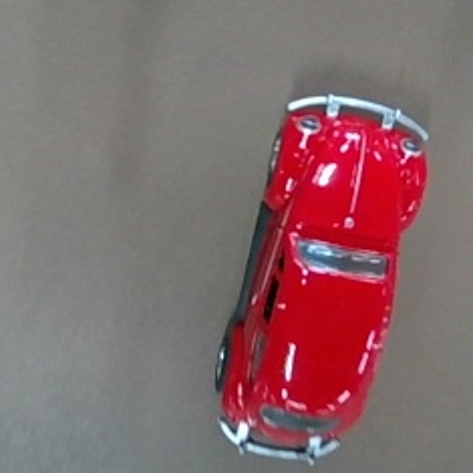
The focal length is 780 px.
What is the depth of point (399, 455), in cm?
27.0
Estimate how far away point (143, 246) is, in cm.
24.7
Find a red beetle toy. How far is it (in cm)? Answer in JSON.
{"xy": [300, 351], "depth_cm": 22.3}
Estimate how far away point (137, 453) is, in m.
0.263
